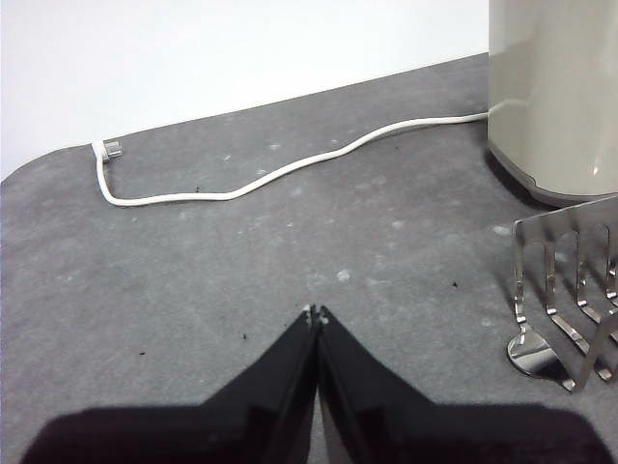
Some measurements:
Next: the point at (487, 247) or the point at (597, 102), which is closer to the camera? point at (597, 102)
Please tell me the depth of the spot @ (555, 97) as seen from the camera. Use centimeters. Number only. 28.6
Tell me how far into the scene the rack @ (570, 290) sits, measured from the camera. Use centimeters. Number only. 27.0
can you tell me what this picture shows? a dark gripper reaches over a scuffed grey surface with a white cord along the back, a slotted metal object on the right and a big cream-coloured rounded object behind it.
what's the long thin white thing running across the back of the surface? a power cord with a plug
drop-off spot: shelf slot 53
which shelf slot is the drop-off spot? slot 53
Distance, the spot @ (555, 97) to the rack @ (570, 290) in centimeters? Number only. 12.5
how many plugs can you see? one
